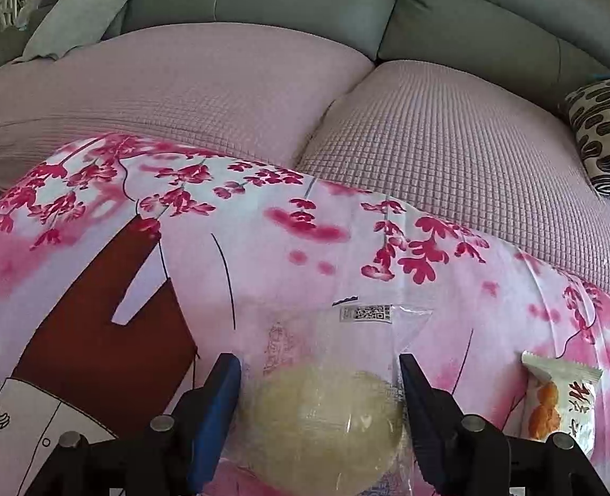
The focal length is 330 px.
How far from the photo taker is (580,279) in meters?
0.20

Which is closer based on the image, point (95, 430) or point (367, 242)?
point (95, 430)

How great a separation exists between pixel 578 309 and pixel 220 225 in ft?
0.83

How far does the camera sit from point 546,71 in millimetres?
502

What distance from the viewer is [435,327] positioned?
0.509ft

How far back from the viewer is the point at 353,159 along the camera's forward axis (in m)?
0.28

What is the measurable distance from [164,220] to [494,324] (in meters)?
0.20

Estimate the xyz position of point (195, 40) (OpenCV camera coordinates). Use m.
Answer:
(-0.213, -0.411, 0.518)

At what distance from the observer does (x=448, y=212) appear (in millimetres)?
240

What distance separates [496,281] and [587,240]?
0.565 feet

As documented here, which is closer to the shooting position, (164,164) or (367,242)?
(367,242)

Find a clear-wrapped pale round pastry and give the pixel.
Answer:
(322,436)

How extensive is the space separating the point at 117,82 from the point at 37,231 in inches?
13.22

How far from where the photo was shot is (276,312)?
0.487ft

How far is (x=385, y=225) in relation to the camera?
20.4cm

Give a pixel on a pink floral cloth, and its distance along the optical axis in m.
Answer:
(261, 242), 0.177 m

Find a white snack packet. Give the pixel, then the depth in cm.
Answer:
[561,404], 11.2 cm

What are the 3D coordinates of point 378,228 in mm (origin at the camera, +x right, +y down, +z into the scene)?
(46, -13, 201)

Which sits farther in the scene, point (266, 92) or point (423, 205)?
point (266, 92)

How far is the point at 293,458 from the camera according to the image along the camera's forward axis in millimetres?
88
